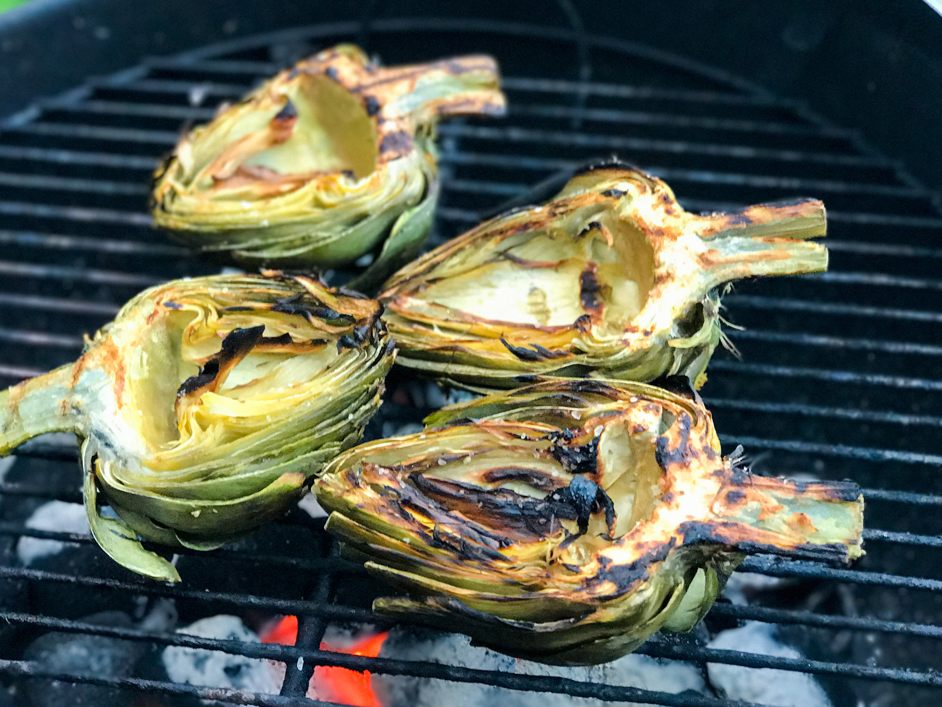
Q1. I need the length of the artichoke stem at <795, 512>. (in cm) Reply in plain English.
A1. The longest measurement of the artichoke stem at <795, 512> is around 4.2 cm.

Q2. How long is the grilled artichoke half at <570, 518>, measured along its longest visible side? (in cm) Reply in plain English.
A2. The span of the grilled artichoke half at <570, 518> along its longest direction is 15.6 cm.

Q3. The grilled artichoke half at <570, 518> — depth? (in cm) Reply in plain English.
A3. The grilled artichoke half at <570, 518> appears at a camera distance of 38.5 cm.

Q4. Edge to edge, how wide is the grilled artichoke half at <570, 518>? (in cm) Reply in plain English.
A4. The real-world width of the grilled artichoke half at <570, 518> is close to 8.3 cm.

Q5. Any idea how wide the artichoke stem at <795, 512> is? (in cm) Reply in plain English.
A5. The real-world width of the artichoke stem at <795, 512> is close to 1.9 cm.

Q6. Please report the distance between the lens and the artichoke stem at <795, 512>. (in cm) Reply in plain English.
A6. From the lens, the artichoke stem at <795, 512> is about 37.2 cm away.

